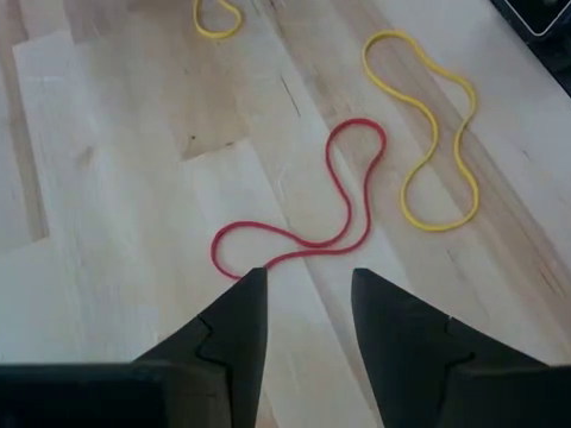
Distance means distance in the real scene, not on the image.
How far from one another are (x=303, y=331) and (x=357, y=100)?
0.142 metres

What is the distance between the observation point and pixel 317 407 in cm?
18.4

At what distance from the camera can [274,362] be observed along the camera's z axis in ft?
0.629

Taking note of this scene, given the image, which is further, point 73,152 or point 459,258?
point 73,152

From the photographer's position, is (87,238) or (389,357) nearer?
(389,357)

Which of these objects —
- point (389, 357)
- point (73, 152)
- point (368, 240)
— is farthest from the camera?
point (73, 152)

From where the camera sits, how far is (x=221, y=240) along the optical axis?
214 millimetres

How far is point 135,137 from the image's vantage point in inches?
9.46

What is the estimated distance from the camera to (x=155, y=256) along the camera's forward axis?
213 mm

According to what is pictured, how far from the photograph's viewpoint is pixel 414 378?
0.070 meters

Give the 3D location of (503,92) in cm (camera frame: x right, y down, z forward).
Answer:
(13.3, -7.4, 23.8)

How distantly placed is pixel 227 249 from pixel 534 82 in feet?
0.694

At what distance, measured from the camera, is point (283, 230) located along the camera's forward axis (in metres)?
0.215

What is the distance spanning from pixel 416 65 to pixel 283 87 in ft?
0.282

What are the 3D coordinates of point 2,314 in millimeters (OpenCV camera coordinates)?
(-156, 56, 206)

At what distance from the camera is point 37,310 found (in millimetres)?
206

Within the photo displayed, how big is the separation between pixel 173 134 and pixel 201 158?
0.026 meters

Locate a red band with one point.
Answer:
[352,215]
